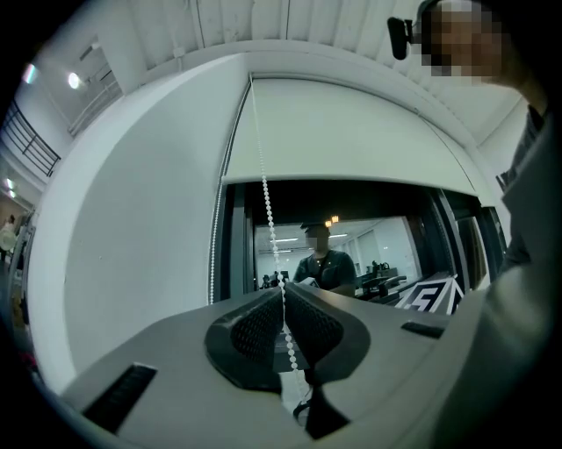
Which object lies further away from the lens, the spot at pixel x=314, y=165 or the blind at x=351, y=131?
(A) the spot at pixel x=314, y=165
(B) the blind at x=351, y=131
B
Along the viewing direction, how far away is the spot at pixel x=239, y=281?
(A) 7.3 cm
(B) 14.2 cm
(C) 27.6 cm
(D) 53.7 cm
C
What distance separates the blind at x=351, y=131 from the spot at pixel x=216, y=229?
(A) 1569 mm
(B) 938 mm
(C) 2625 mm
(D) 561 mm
D
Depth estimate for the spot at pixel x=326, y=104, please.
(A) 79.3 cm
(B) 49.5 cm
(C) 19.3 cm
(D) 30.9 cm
B
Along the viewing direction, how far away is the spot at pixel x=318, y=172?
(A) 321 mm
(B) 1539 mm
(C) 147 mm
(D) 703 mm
A
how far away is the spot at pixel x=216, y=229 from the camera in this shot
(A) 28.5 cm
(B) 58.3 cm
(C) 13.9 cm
A
